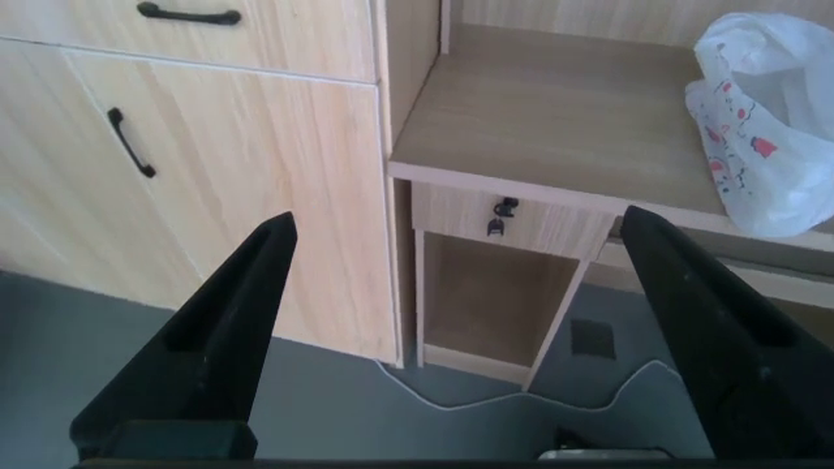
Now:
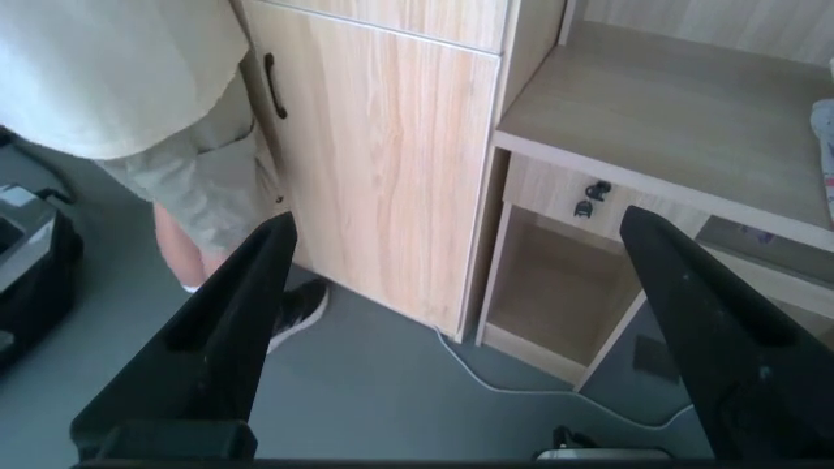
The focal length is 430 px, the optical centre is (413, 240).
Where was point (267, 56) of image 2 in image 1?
[113, 111]
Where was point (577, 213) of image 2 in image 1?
[490, 231]
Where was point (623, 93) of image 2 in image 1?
[513, 98]
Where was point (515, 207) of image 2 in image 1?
[427, 233]
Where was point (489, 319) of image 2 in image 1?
[426, 341]
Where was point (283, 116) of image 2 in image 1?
[151, 174]
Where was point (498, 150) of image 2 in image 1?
[397, 181]
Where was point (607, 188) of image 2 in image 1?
[515, 204]
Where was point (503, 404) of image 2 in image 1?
[456, 423]
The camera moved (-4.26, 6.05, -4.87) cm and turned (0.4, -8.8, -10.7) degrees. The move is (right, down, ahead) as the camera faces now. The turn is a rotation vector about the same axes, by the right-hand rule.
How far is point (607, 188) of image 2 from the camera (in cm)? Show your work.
In image 1: (515, 204)
Lens distortion: small
Corrected for the turn = (515, 204) rotated by (-0.4, 8.8, 10.7) degrees = (593, 232)
Shift in y = 232 - 188 = 44 px
Pixels from centre = 232 - 240 = -8 px
Depth = (focal length * move down - pixels from centre * move ahead) / shift = (430 * 6.05 - (-8) * (-4.87)) / 44 = (2601.5 - 38.96) / 44 = 2562.54 / 44 = 58.2 cm
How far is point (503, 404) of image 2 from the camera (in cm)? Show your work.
In image 1: (456, 423)
Lens distortion: small
Corrected for the turn = (456, 423) rotated by (-0.4, 8.8, 10.7) degrees = (488, 442)
Shift in y = 442 - 404 = 38 px
Pixels from centre = 442 - 240 = 202 px
Depth = (focal length * move down - pixels from centre * move ahead) / shift = (430 * 6.05 - 202 * (-4.87)) / 38 = (2601.5 - (-983.74)) / 38 = 3585.24 / 38 = 94.3 cm
